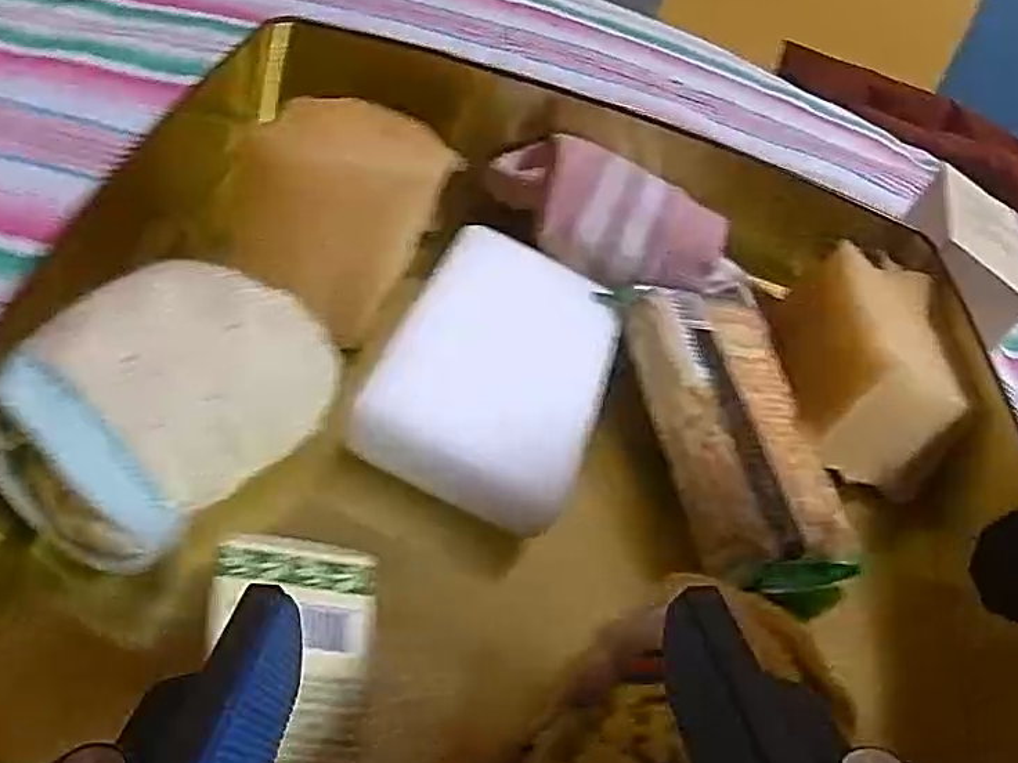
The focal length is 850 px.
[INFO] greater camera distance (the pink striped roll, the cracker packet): The pink striped roll
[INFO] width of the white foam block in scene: 5.8cm
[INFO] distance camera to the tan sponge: 21.5cm
